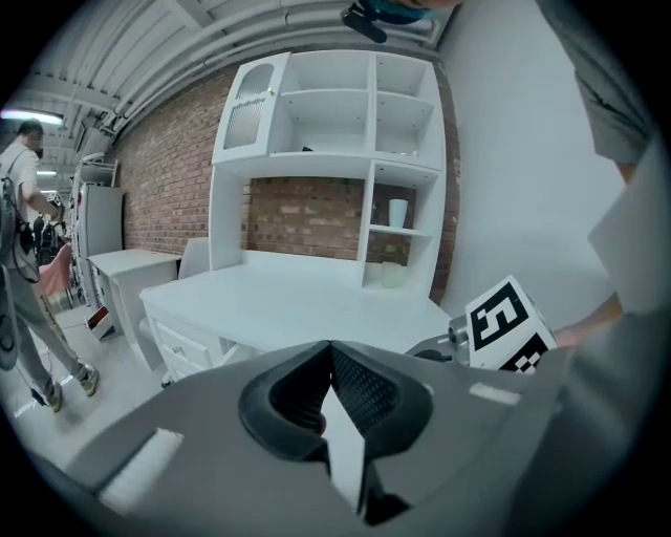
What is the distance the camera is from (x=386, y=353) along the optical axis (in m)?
0.084

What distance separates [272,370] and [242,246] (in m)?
1.103

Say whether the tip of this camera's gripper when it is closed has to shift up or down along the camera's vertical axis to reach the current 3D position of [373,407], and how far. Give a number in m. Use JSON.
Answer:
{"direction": "down", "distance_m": 0.020}

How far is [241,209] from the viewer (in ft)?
3.056

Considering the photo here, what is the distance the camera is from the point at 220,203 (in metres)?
0.676

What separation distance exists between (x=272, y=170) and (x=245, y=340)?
0.778 metres

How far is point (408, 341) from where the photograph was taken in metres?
0.325

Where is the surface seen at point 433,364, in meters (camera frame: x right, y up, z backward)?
(0.050, -0.050, -0.065)

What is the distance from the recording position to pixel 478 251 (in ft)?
2.195

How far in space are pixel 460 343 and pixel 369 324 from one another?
27.9 cm

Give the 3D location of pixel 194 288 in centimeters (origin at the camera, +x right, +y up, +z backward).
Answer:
(-50.2, -8.3, -45.8)

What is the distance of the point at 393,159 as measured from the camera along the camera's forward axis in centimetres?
51.2

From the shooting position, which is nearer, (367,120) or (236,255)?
(367,120)

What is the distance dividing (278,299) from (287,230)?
1.852 feet

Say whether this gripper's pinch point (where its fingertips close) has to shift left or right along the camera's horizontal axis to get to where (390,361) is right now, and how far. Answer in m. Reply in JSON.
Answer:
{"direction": "right", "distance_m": 0.022}

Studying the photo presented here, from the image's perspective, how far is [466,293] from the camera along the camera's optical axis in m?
0.744

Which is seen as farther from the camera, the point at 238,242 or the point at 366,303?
the point at 238,242

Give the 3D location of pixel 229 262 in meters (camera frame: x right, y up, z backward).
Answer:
(-0.595, 0.018, -0.800)

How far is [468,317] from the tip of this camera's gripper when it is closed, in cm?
12.6

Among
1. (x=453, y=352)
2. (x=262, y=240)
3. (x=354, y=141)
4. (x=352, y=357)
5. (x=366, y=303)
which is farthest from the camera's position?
(x=262, y=240)

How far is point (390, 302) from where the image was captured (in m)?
0.532

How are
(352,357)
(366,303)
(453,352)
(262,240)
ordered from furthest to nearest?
(262,240), (366,303), (453,352), (352,357)

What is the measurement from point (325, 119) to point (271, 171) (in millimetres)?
416

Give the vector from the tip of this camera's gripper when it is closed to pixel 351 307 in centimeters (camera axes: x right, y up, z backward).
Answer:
(4.5, -7.5, -36.4)

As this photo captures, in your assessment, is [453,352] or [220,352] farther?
[220,352]

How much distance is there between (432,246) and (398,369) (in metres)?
0.635

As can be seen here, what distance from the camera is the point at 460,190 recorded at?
31.04 inches
